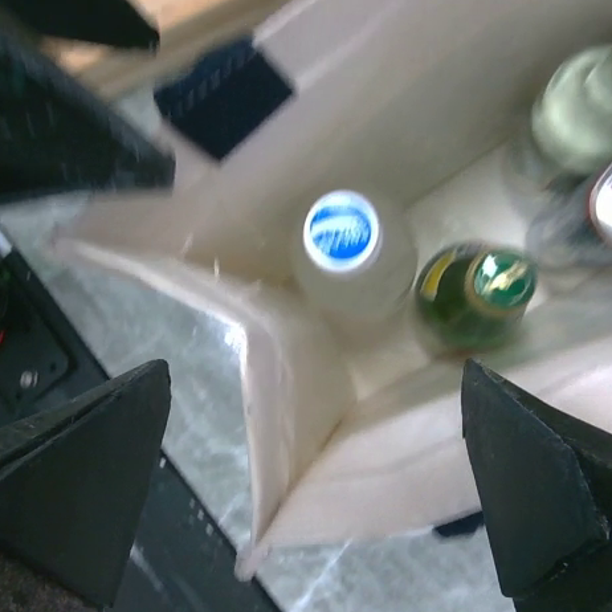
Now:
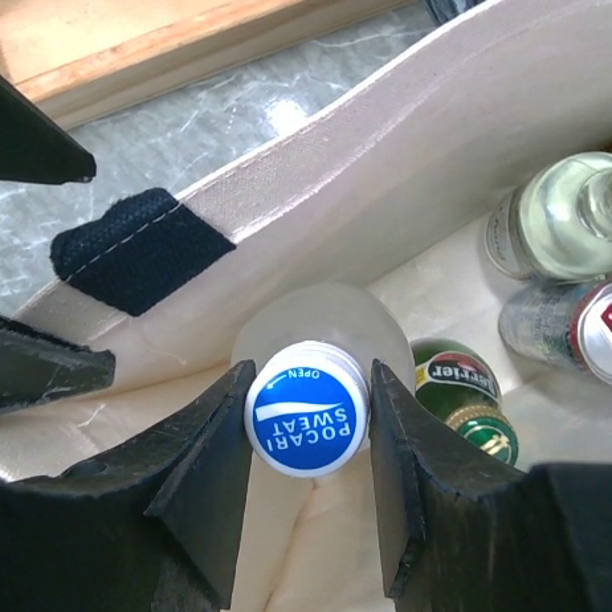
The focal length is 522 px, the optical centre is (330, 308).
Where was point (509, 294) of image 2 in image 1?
[533, 215]
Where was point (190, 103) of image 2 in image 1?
hidden
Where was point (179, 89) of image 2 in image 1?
hidden
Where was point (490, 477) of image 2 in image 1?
on the gripper
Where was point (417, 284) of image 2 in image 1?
[446, 209]
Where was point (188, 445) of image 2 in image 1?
on the gripper
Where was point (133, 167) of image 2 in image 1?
hidden
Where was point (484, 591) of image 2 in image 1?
on the gripper
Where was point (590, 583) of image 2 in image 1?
on the gripper
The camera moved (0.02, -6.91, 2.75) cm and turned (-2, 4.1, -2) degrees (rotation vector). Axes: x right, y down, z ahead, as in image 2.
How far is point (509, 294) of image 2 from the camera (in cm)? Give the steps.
In image 1: (533, 215)
Lens distortion: small
Corrected for the turn = (533, 215) rotated by (2, -4.1, 2) degrees = (496, 205)
Shift in y = 205 − 294 = -89 px
Pixels from centre = 205 − 308 = -103 px
Depth = (focal length × move down − pixels from centre × move ahead) / shift = (522 × (-6.91) − (-103) × 2.75) / (-89) = (-3607.02 − (-283.25)) / (-89) = -3323.77 / (-89) = 37.3 cm
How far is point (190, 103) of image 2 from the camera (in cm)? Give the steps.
In image 1: hidden, so can't triangulate
Estimated depth ≈ 38.7 cm
